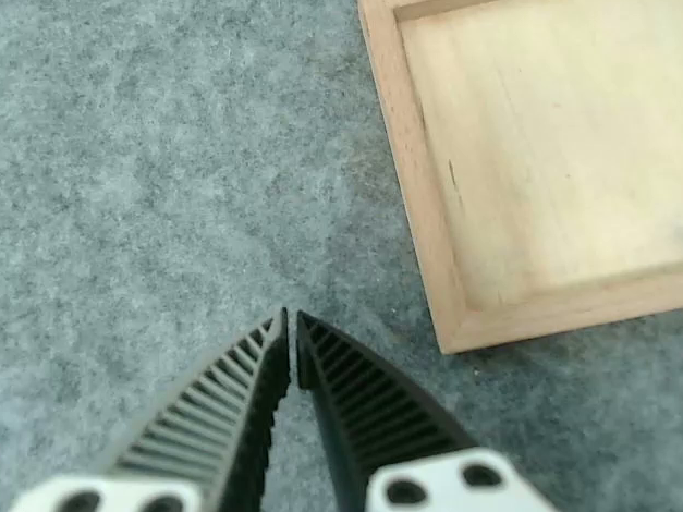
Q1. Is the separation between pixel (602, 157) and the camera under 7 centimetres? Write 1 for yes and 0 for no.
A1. 0

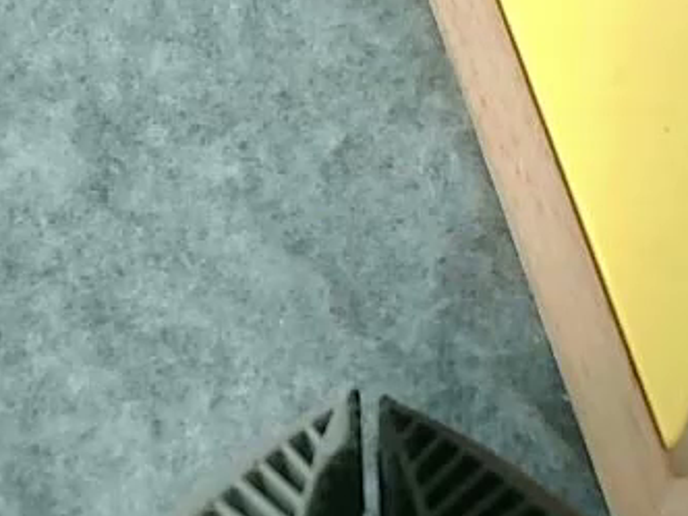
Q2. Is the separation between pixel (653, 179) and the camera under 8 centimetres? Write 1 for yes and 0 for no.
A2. 0

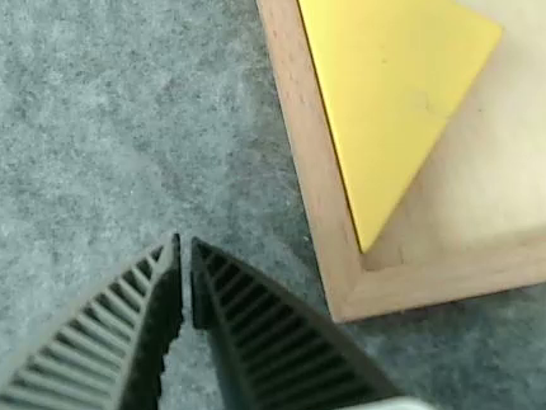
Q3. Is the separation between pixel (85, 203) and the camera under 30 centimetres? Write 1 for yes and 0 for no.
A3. 1

